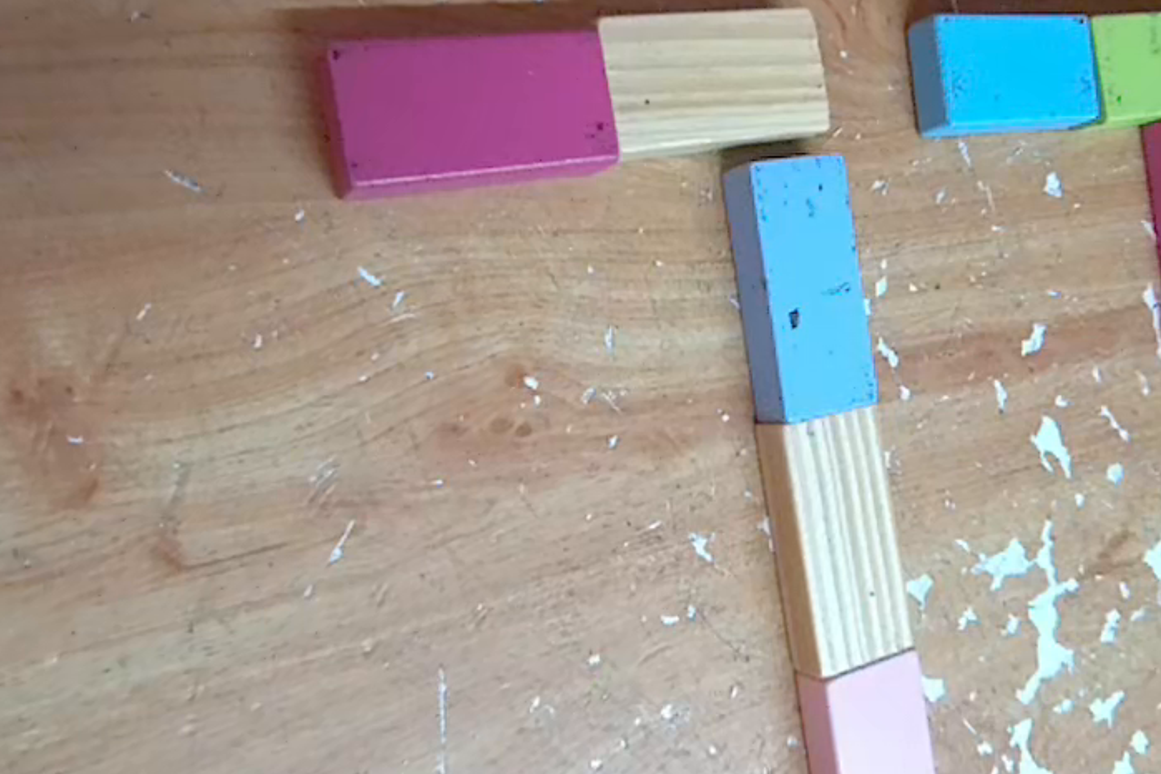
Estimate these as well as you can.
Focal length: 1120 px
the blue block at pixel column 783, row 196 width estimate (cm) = 3.2
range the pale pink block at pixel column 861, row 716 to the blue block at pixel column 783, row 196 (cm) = 12.3
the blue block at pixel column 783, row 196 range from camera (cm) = 27.2
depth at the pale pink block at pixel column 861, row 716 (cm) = 28.0
